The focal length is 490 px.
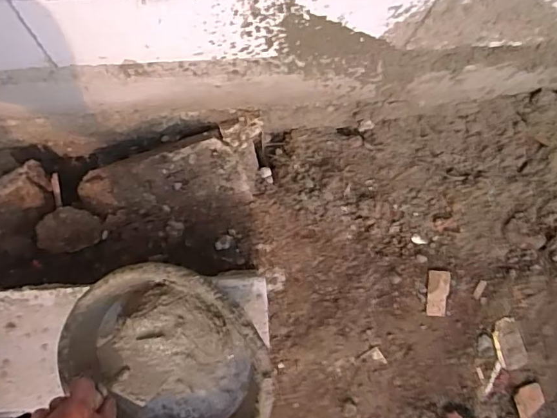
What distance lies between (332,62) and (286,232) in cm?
35.0

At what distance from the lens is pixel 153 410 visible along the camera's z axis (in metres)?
0.684

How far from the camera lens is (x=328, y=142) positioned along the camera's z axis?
3.491ft

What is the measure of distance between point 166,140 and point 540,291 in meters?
0.835

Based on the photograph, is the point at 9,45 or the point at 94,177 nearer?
the point at 9,45

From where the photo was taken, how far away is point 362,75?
0.882 meters

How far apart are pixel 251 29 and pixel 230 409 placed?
55.7 centimetres

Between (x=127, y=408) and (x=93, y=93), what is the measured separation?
0.529 metres

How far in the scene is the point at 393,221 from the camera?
3.408ft

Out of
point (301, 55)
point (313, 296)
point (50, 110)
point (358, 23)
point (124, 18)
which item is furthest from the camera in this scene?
point (313, 296)

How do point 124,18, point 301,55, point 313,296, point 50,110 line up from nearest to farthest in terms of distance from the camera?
point 124,18, point 301,55, point 50,110, point 313,296

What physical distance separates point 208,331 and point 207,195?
37.4cm

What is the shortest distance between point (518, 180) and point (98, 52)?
854 mm

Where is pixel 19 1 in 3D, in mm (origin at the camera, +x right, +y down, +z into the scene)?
(-329, -264, 616)

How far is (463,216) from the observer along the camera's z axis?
1.044 meters

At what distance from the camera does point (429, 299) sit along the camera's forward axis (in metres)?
1.011

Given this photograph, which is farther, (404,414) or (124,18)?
(404,414)

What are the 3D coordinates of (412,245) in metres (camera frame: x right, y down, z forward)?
(0.279, 0.076, 1.027)

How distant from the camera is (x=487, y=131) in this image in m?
1.048

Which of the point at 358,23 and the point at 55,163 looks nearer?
the point at 358,23

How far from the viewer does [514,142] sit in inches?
40.71

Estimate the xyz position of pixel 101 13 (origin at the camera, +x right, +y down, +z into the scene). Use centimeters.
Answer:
(-24.1, -26.5, 66.0)

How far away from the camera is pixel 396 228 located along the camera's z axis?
3.403 ft
